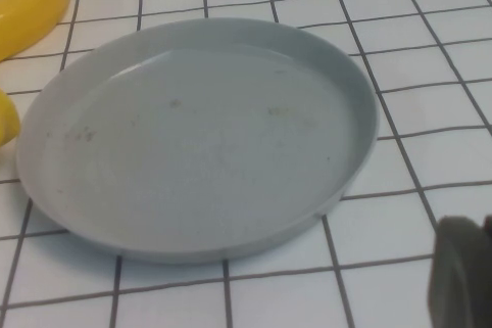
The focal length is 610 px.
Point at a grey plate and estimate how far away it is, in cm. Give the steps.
Location: (198, 138)
Opposite edges: (17, 159), (378, 123)
Span in pixels = sqrt((378 - 17)^2 + (159 - 123)^2) = 363 px
Real span: about 18.2 cm
Distance from the camera = focal length * real span / span in pixels = 610 * 18.2 / 363 = 30.6 cm
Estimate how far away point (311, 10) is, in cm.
42.4
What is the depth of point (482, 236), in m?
0.11
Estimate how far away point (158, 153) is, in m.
0.32
